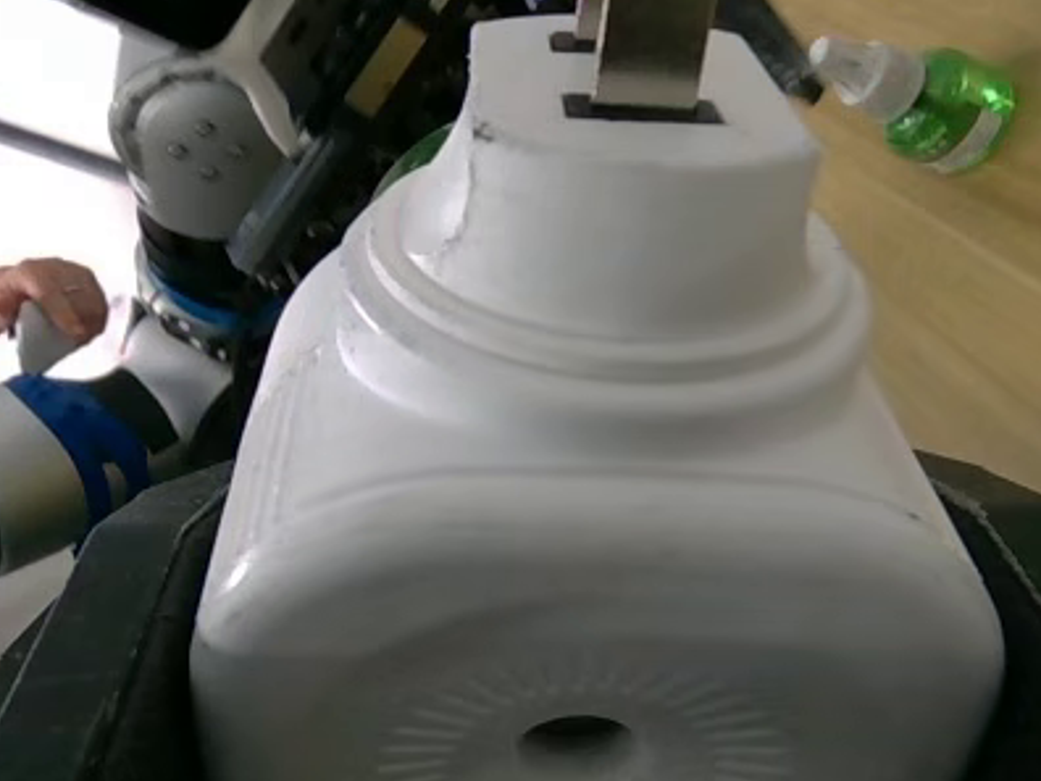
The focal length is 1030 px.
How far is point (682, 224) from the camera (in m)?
0.061
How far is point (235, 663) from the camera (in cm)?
6.5
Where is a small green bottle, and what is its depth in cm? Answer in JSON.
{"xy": [945, 106], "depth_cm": 40.1}
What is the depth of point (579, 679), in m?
0.068
